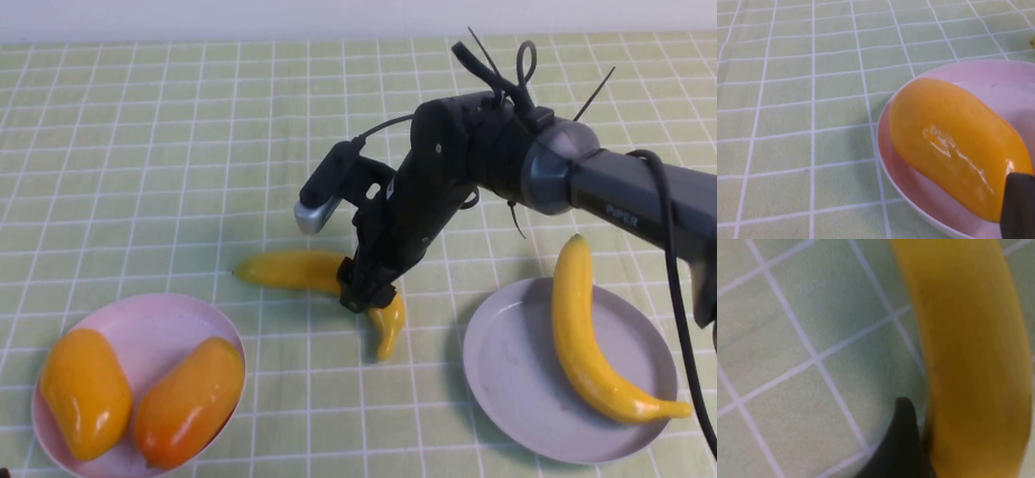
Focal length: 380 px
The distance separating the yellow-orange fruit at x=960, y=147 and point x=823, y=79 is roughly 0.19 meters.
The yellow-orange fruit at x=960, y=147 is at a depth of 0.22 meters.
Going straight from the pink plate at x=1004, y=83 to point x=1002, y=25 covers 0.12 meters.
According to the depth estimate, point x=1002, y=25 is 0.42 meters from the camera.
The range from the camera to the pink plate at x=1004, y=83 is 0.34 meters.
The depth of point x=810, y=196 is 0.27 meters.
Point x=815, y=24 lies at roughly 0.45 meters from the camera.
